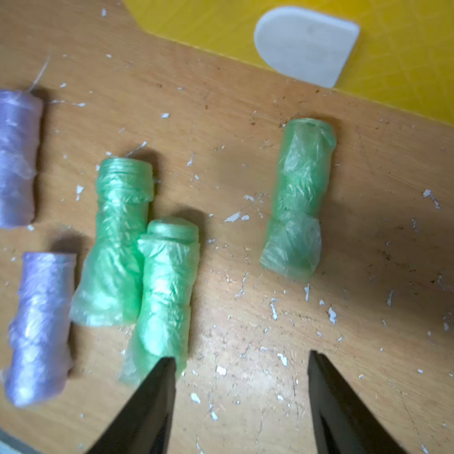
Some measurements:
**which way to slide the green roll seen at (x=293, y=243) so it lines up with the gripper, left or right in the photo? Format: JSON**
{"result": "left"}

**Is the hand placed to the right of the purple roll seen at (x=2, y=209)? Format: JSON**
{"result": true}

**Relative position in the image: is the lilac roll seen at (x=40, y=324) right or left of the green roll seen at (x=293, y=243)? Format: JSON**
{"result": "left"}

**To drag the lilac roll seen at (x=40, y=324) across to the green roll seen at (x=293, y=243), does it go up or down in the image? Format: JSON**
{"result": "up"}

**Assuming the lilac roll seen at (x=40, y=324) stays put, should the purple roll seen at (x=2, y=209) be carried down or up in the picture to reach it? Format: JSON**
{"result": "down"}

